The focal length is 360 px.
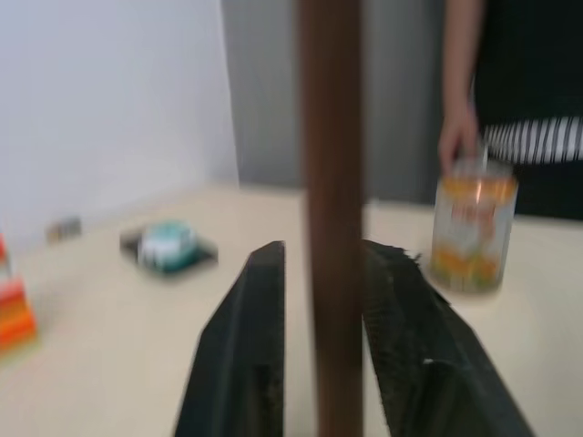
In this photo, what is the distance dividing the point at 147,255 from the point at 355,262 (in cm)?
34.9

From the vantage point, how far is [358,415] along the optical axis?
91 mm

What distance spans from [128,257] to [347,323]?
1.417 feet

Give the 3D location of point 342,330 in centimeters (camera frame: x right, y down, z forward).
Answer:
(1.2, 2.6, 8.4)

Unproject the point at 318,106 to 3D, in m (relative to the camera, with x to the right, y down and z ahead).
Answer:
(0.005, -0.023, 0.073)

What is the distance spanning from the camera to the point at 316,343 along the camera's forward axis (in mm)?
89

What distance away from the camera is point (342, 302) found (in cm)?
8.2

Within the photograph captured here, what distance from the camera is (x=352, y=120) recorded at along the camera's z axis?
7.3cm

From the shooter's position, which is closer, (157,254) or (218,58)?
(157,254)

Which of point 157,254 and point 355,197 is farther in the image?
point 157,254

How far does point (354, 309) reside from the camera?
0.083m

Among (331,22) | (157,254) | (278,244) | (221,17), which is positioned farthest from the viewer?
(221,17)

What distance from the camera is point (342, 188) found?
0.245ft

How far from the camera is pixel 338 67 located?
0.070 m

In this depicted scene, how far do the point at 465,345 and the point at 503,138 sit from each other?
0.723 meters

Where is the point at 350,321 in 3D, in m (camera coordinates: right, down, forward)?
(0.013, 0.023, 0.083)

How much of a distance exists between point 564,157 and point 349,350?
70.0 centimetres

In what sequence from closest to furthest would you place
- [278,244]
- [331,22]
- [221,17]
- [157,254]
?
[331,22]
[278,244]
[157,254]
[221,17]

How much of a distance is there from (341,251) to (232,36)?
828 mm

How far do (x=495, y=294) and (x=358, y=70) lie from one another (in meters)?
0.310

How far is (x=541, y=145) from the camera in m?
0.617

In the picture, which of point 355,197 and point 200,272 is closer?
point 355,197

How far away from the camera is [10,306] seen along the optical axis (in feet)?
0.908
